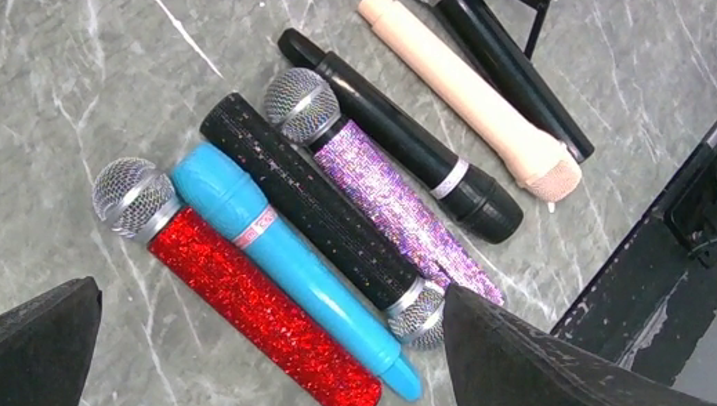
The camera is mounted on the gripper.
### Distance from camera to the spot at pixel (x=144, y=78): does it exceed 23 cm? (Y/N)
Y.

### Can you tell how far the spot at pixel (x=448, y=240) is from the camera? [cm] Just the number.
45.5

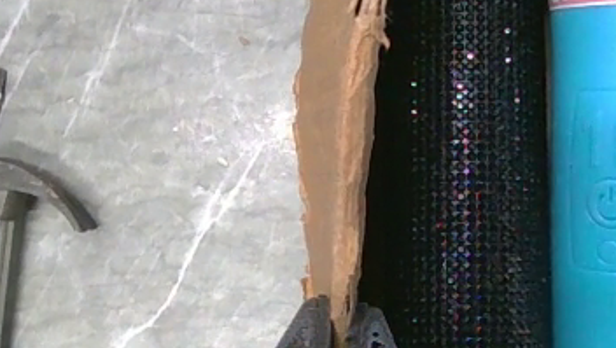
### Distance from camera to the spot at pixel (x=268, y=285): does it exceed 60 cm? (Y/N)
N.

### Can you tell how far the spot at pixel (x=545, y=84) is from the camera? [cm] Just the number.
16.6

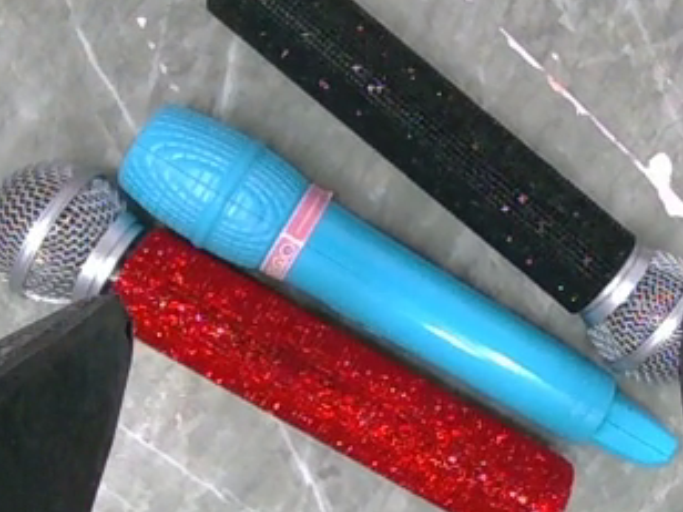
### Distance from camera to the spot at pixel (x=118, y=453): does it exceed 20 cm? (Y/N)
Y.

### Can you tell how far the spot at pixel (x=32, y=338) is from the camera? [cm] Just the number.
12.7

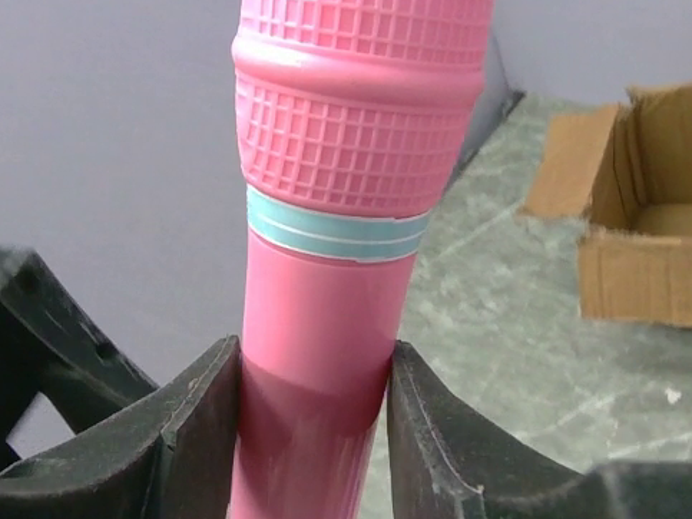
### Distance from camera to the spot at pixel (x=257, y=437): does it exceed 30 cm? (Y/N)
N.

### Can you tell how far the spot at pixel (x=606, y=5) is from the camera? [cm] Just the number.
60.8

